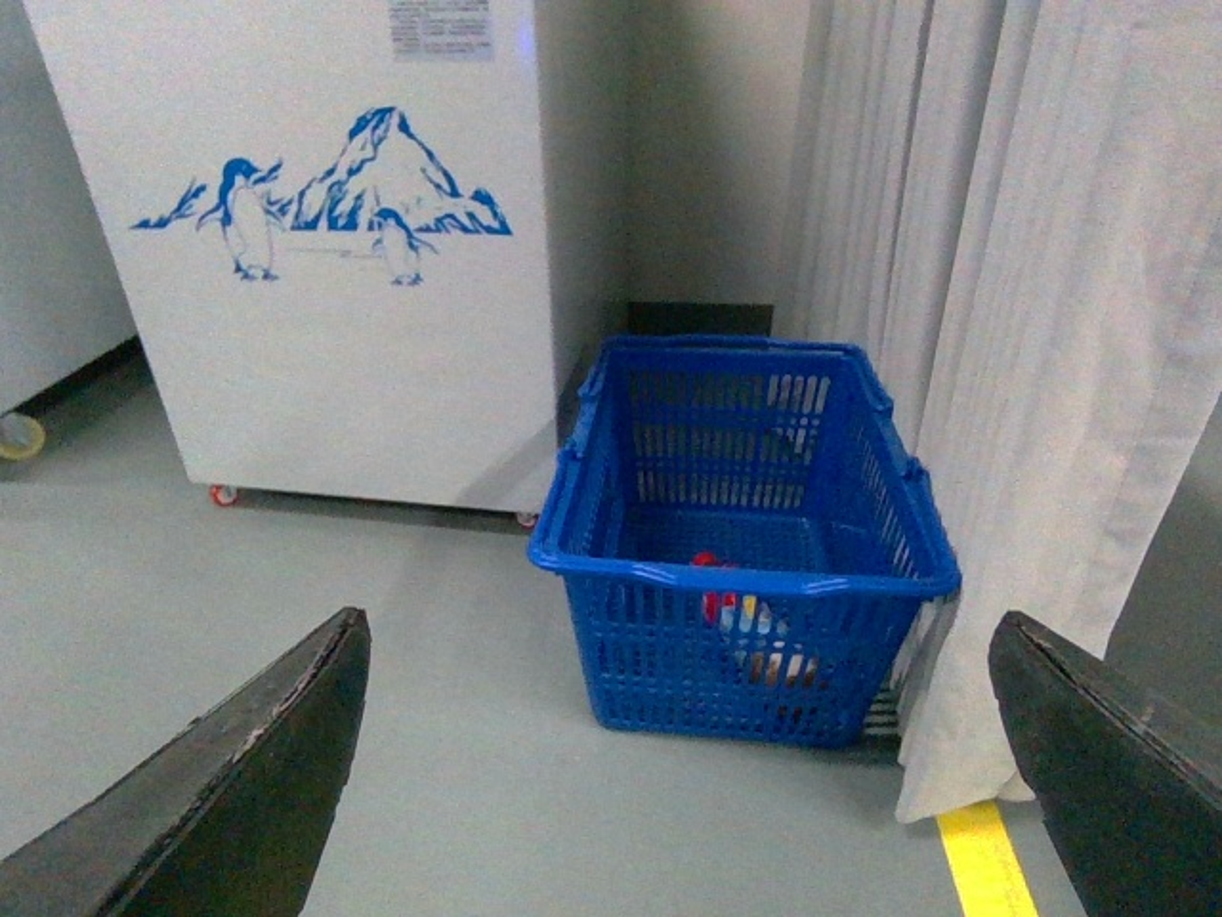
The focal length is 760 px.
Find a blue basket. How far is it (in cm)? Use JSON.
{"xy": [753, 453], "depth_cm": 95.6}
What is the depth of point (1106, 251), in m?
0.40
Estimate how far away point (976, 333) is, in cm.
54.3
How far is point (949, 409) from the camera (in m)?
0.61
